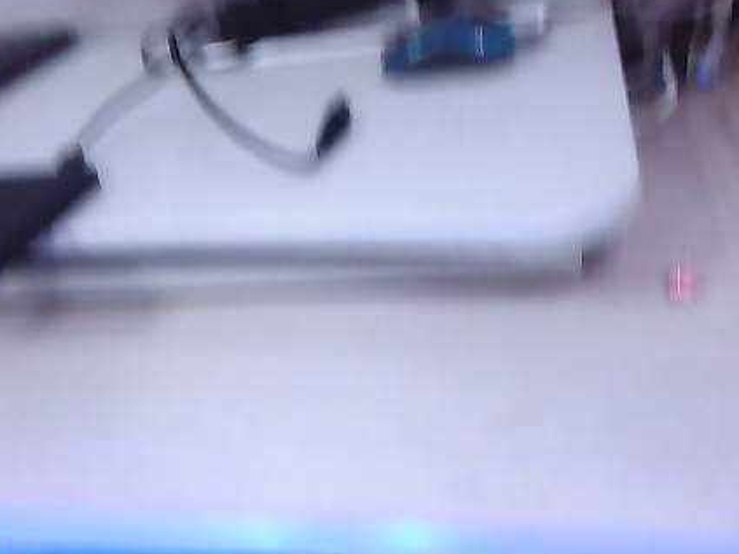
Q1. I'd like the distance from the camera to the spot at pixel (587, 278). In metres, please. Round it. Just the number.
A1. 0.43

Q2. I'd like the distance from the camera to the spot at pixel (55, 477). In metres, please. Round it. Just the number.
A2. 0.36

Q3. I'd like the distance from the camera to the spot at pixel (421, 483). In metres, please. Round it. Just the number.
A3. 0.32

